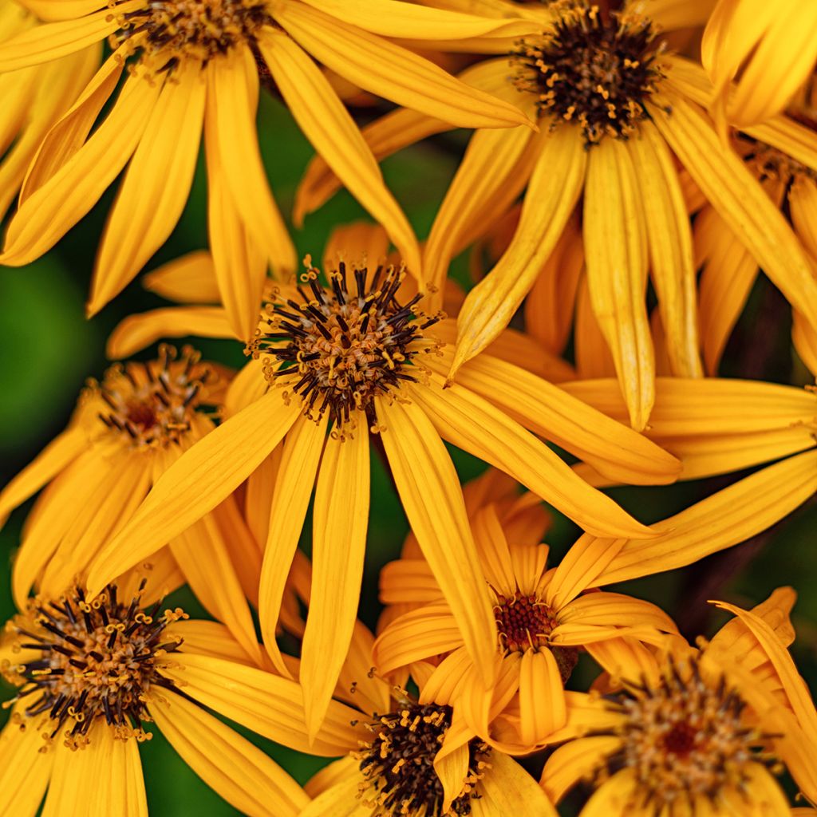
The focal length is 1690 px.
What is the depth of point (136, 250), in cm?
21.1
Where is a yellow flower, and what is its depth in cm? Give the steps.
Location: (400, 408)
Opposite edges: (98, 555), (670, 457)
Size in pixels = sqrt((670 - 98)^2 + (555 - 457)^2) = 580 px
Physical size: about 7.5 cm
Distance = focal length * physical size / size in pixels = 1690 * 7.5 / 580 = 21.9 cm
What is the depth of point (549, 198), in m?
0.226
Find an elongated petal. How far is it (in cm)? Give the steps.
Location: (334, 567)
Opposite edges: (314, 734), (361, 422)
Size in pixels = sqrt((361 - 314)^2 + (734 - 422)^2) = 316 px
Physical size: about 4.0 cm
Distance = focal length * physical size / size in pixels = 1690 * 4.0 / 316 = 21.4 cm
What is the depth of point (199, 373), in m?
0.257
